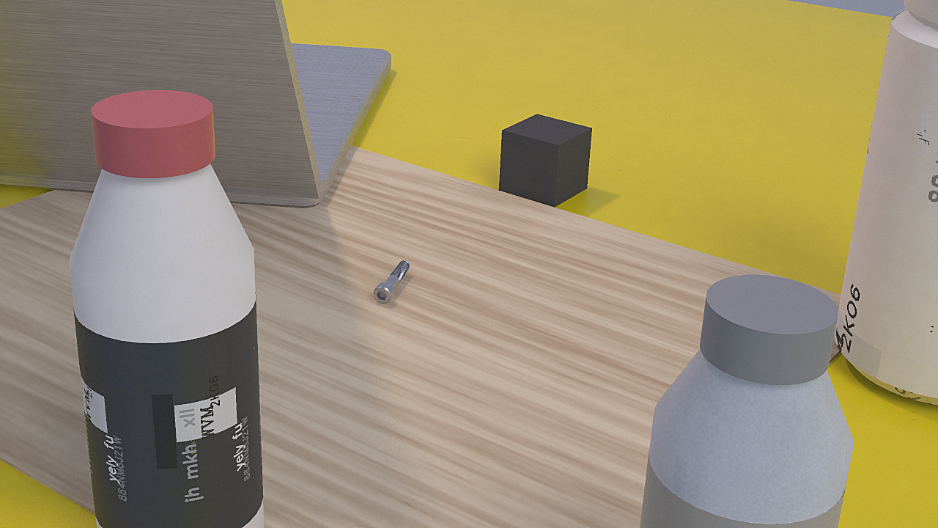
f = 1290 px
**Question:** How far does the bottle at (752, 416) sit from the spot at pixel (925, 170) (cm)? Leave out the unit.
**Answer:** 18.3

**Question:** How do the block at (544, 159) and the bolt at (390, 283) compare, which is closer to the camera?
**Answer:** bolt

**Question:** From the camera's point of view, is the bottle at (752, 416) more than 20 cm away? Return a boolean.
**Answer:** true

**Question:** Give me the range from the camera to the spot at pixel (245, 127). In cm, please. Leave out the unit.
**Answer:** 56.1

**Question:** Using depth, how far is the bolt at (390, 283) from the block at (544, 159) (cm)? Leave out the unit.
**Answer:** 12.9

